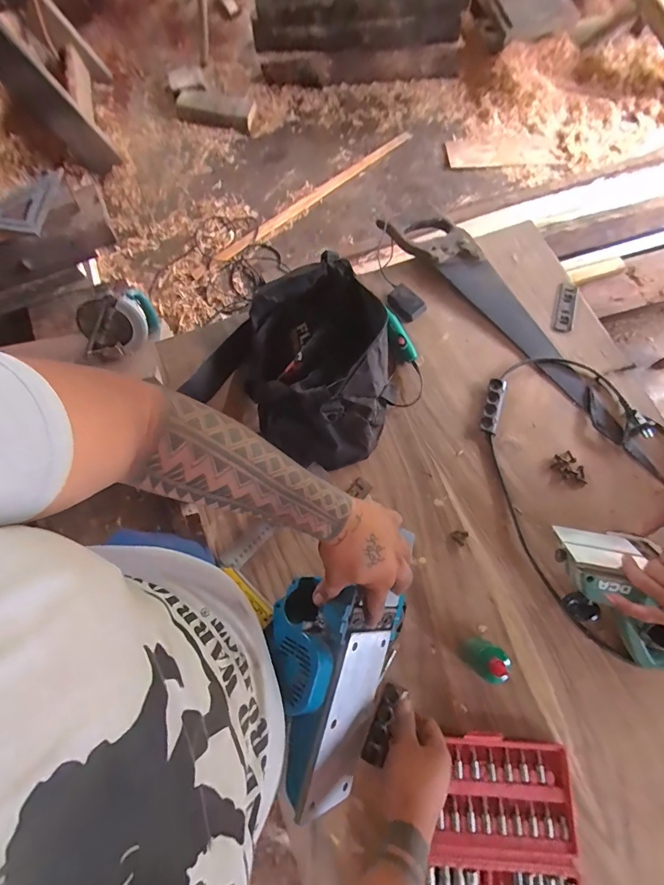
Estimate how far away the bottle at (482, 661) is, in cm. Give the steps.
Endpoints: (464, 640), (508, 679)
Actual size ≈ 8.4 cm
Size in pixels = √((508 - 464)² + (679 - 640)²) = 59 px
Focal length ≈ 400 px
Depth = focal length × actual size / size in pixels = 400 × 8.4 / 59 = 56.9 cm
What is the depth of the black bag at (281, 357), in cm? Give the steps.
Endpoints: (374, 295), (260, 436)
Actual size ≈ 31.6 cm
Size in pixels = √((374 - 260)² + (436 - 295)²) = 181 px
Depth = focal length × actual size / size in pixels = 400 × 31.6 / 181 = 69.8 cm
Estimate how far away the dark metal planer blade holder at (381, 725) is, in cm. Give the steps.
Endpoints: (396, 685), (370, 765)
Actual size ≈ 12.4 cm
Size in pixels = √((396 - 370)² + (765 - 685)²) = 84 px
Depth = focal length × actual size / size in pixels = 400 × 12.4 / 84 = 59.0 cm
